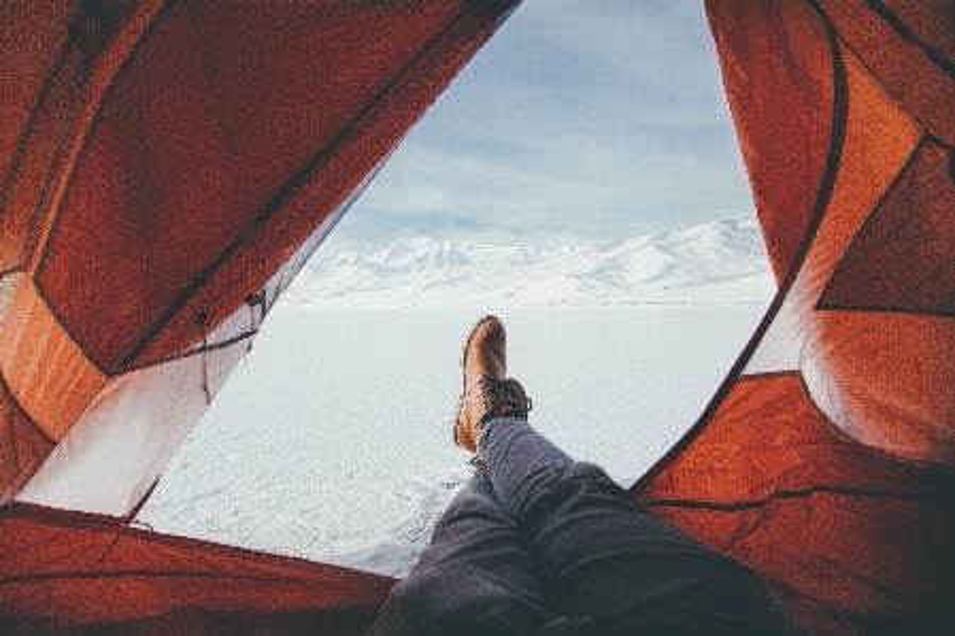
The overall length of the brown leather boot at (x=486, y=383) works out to 0.3 m.
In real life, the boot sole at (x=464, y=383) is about 0.3 m long.
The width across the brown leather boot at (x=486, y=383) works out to 0.1 m.
